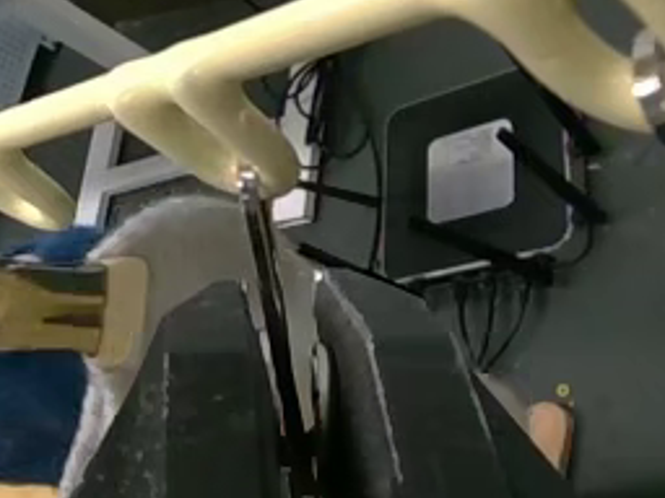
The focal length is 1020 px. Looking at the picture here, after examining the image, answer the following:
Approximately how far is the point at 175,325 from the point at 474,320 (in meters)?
1.078

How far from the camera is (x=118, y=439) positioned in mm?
74

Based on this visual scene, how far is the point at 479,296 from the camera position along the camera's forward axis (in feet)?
3.771

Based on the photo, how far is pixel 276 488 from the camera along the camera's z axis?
6.8cm

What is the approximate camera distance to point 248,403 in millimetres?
74

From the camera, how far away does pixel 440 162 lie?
3.919 ft

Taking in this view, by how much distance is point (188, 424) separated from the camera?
0.071m

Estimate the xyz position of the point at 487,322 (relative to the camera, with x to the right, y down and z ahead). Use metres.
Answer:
(0.164, 0.078, 1.134)

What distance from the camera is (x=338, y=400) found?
85 mm

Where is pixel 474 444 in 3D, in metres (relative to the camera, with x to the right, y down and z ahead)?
(0.009, 0.013, 0.072)

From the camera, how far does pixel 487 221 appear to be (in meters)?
1.133

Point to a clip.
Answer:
[268, 265]

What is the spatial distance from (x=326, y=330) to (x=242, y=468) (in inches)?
1.01
